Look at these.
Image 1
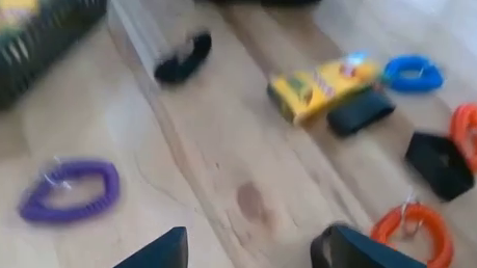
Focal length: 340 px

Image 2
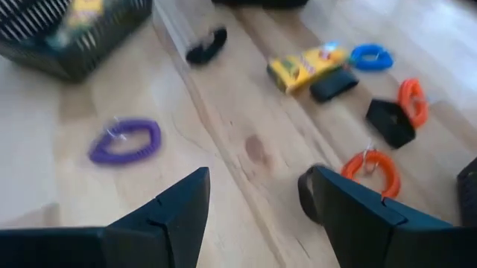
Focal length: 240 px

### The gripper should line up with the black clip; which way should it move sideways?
right

